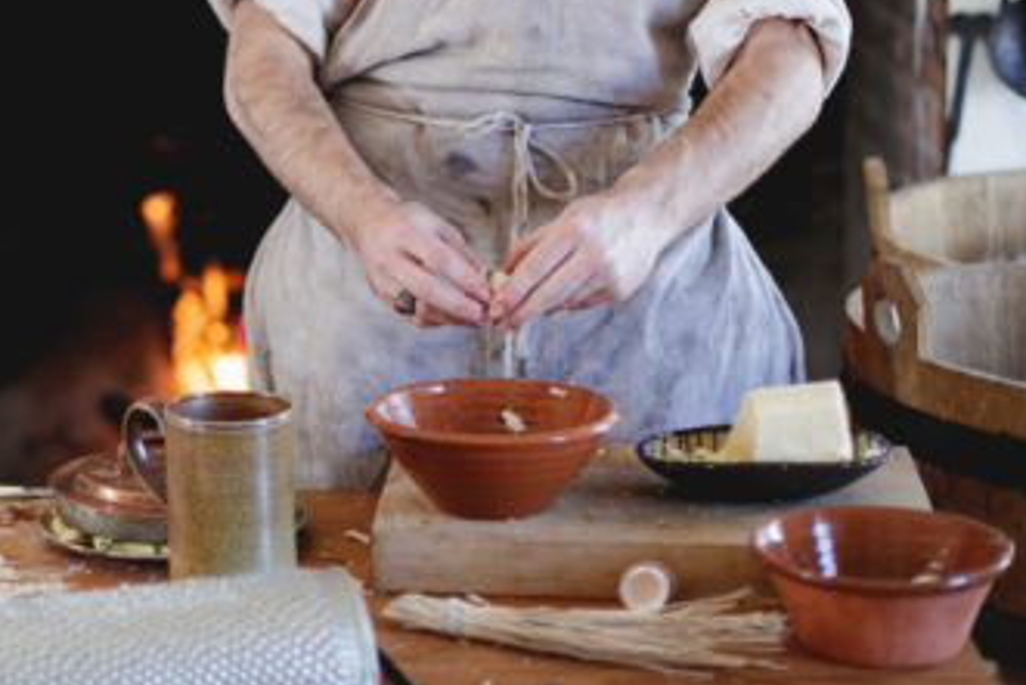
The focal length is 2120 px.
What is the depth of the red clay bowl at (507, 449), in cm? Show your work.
Endpoints: (365, 414), (618, 416)
True size ≈ 21.9 cm
Size in the image = sqrt((618 - 365)^2 + (416 - 414)^2) = 253 px
Distance from the camera = focal length * true size / size in the image = 2120 * 21.9 / 253 = 183.5 cm
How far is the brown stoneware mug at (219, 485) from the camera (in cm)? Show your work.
Endpoints: (208, 391), (208, 578)
True size ≈ 15.3 cm
Size in the image = 578 - 391 = 187 px
Distance from the camera = focal length * true size / size in the image = 2120 * 15.3 / 187 = 173.5 cm
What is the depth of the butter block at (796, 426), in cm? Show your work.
Endpoints: (722, 444), (855, 444)
True size ≈ 11.8 cm
Size in the image = 855 - 722 = 133 px
Distance from the camera = focal length * true size / size in the image = 2120 * 11.8 / 133 = 188.1 cm
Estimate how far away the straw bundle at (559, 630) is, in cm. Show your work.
Endpoints: (385, 620), (784, 620)
True size ≈ 32.2 cm
Size in the image = 784 - 385 = 399 px
Distance from the camera = focal length * true size / size in the image = 2120 * 32.2 / 399 = 171.1 cm
